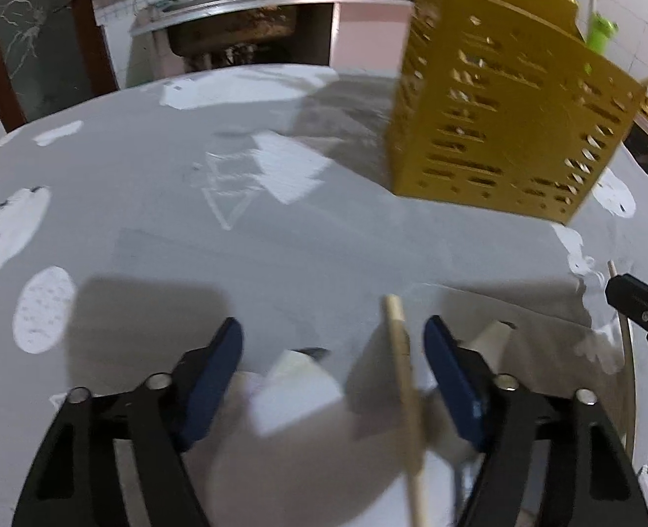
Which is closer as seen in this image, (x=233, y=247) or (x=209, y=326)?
(x=209, y=326)

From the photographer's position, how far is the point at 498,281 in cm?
15.1

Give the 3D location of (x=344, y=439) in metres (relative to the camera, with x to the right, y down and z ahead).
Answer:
(0.008, 0.072, 0.110)

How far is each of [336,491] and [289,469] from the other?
0.069 feet

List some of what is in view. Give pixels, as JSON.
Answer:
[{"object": "sink", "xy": [232, 14]}]

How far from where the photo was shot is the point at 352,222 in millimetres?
169

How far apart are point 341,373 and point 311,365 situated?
0.044ft

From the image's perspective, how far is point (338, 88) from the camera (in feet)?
0.81

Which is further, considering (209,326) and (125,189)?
(125,189)

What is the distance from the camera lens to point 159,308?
134 mm

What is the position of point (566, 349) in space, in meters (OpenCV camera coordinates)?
(0.138, 0.052, 0.128)

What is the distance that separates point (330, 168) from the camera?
0.628 feet

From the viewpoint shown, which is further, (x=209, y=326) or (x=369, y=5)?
(x=369, y=5)

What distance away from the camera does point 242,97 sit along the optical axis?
0.776ft

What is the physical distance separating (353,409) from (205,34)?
0.98 m

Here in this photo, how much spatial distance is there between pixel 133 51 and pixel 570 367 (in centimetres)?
157.1

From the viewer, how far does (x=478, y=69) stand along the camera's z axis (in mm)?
109

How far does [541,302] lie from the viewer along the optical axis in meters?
0.14
